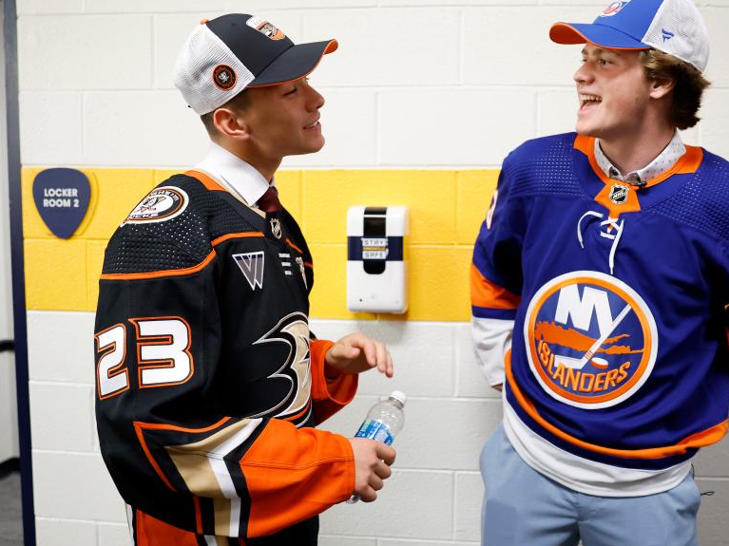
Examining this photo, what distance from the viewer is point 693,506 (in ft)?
4.04

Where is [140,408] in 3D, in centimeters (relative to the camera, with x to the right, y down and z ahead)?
(-31, 19, 93)

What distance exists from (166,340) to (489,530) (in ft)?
2.62

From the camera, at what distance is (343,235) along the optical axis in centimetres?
181

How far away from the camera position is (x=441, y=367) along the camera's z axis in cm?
181

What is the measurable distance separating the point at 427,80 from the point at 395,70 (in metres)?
0.09

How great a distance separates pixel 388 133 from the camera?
1.76m

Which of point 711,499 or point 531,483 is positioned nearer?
point 531,483

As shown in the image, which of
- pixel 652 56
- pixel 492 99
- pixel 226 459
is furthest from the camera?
pixel 492 99

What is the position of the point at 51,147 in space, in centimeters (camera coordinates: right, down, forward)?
(-91, -37, 193)

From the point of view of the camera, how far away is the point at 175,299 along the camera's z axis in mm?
957

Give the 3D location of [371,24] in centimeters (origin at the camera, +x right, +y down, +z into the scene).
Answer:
(2, -68, 173)

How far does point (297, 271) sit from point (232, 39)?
0.42 meters

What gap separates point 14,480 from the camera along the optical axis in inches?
137

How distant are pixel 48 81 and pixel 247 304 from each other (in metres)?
1.27

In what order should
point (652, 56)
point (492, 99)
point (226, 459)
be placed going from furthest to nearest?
1. point (492, 99)
2. point (652, 56)
3. point (226, 459)

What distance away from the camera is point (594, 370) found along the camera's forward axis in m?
1.19

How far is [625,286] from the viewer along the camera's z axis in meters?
1.16

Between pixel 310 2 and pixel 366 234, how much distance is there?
66cm

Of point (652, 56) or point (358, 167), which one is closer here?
point (652, 56)

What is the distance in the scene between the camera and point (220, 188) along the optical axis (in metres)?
1.09

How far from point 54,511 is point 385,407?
3.60 feet
